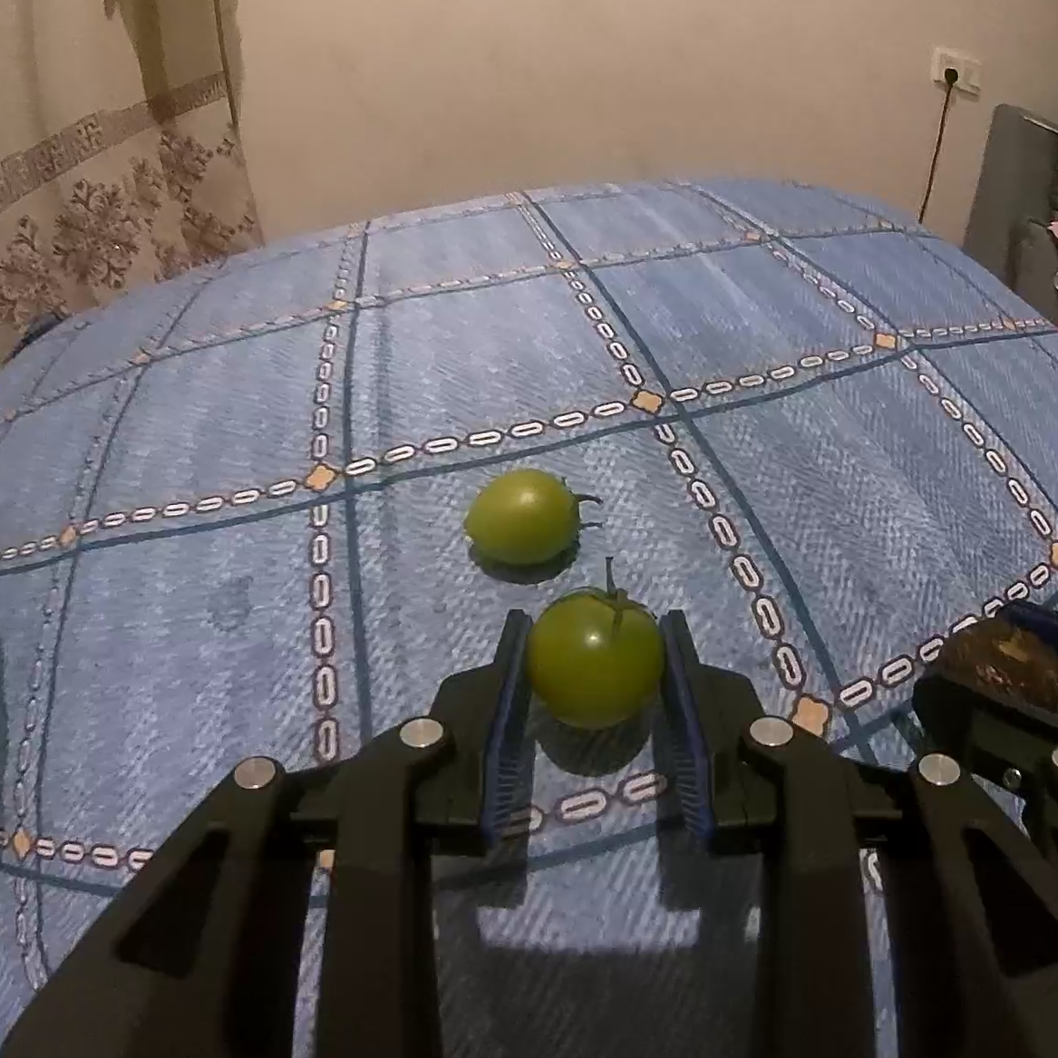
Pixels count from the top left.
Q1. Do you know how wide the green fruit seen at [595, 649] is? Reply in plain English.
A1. About 27 millimetres.

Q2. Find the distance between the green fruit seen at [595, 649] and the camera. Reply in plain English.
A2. Close to 102 millimetres.

